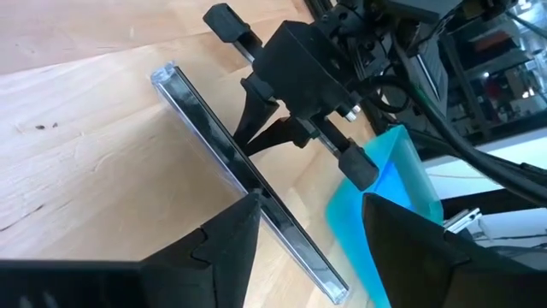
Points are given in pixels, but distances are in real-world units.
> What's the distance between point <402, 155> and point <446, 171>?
3126 mm
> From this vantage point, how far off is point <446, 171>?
3103 mm
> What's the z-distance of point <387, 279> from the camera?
83 mm
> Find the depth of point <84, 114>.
181 mm
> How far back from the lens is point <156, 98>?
224 mm
